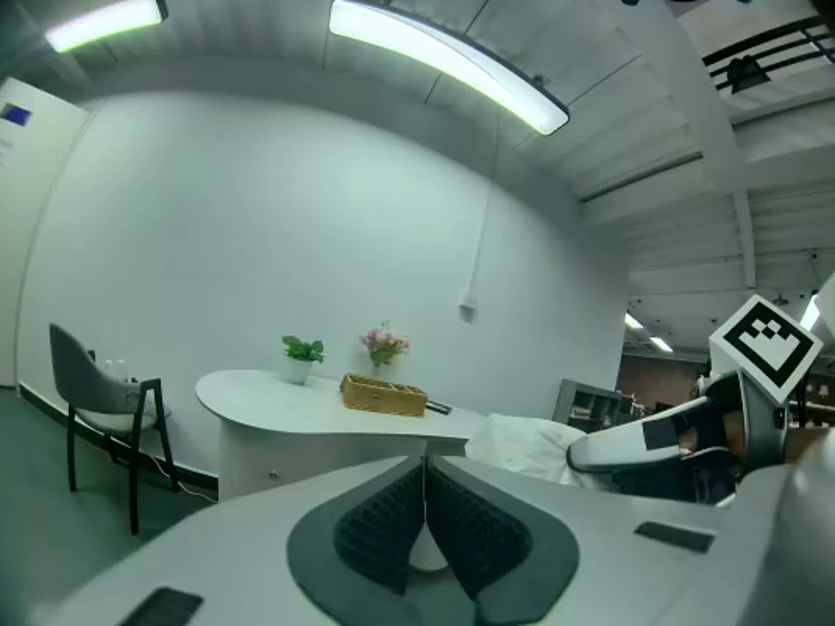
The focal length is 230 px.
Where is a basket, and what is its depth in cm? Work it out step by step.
Pixel: (364, 394)
Opposite edges: (342, 389), (424, 405)
Size in the image = √((424 - 342)² + (405 - 389)²) = 84 px
True size ≈ 32.9 cm
Depth = focal length × true size / size in the image = 230 × 32.9 / 84 = 90.1 cm
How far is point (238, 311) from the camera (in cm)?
95.4
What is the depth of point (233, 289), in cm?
93.8
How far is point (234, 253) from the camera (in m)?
0.927
